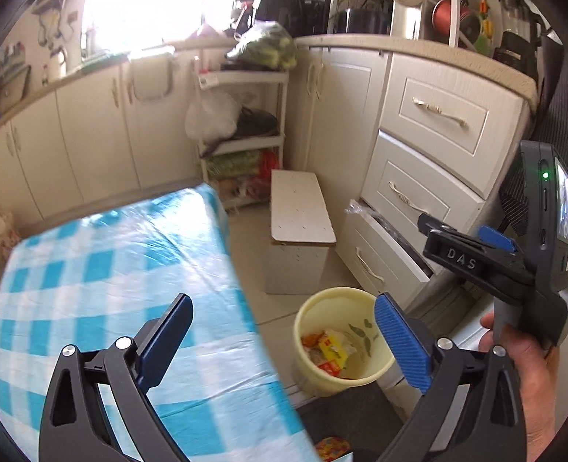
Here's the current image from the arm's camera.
I need to know: is the shelf rack at pixel [245, 143] nearer the camera than the pale yellow bin at pixel [341, 306] is?
Nope.
What's the as-the-crow-flies distance from the bottom drawer at pixel [380, 251] to the white box stool at pixel [301, 221]? Give it in mm. Roughly is fine. Digits only.
233
Depth of the dark mat at pixel [354, 412] from the viewer? Give it in mm. Roughly is fine. Digits only.
452
Is the bottom drawer at pixel [380, 251] less than 900 millimeters from the camera?
Yep.
